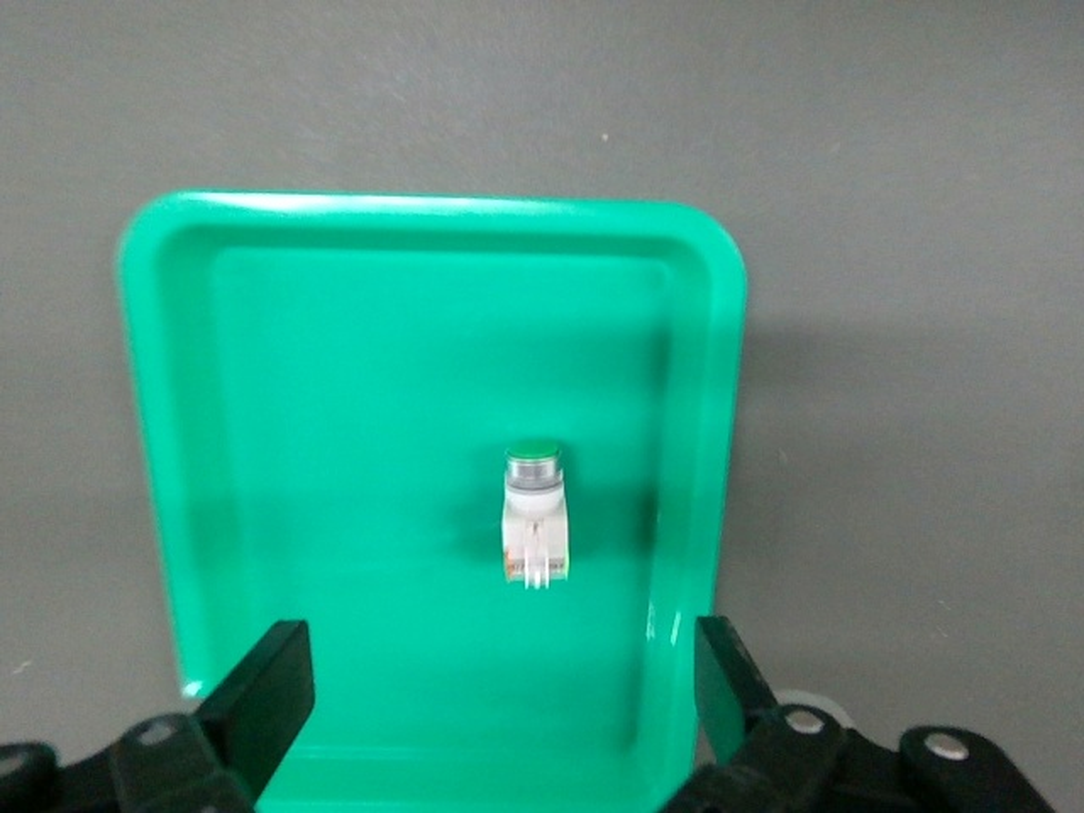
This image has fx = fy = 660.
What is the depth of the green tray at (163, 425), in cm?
30.7
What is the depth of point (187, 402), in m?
0.297
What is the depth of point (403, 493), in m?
0.332
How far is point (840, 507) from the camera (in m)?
0.340
